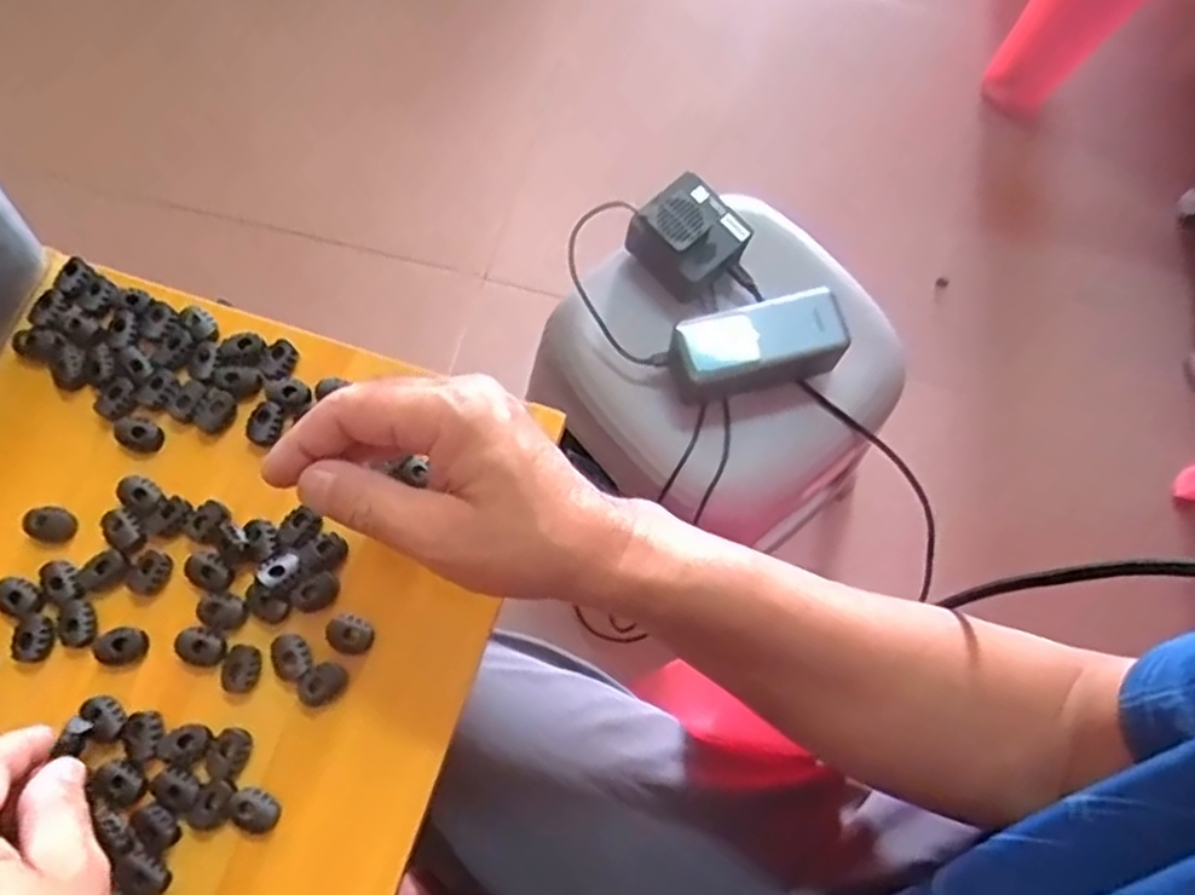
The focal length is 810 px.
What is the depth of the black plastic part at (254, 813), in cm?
36.4
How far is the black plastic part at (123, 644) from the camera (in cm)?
38.5
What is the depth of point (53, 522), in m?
0.397
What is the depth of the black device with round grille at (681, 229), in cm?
67.0
